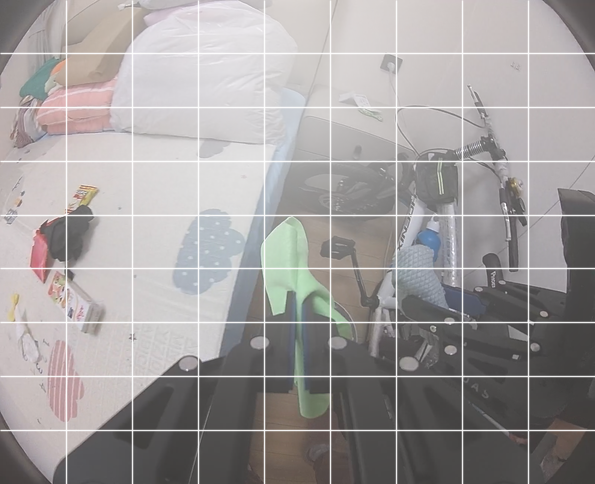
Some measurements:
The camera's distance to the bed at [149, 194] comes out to 15.0 in.
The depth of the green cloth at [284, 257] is 4.9 in.
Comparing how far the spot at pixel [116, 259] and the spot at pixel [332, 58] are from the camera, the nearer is the spot at pixel [116, 259].
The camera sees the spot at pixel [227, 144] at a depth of 19.5 in.
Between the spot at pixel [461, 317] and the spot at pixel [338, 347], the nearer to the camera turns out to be the spot at pixel [338, 347].
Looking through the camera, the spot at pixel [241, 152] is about 19.1 in away.
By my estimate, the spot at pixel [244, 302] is 16.4 in from the camera.
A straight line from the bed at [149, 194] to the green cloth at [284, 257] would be 15.9 in long.
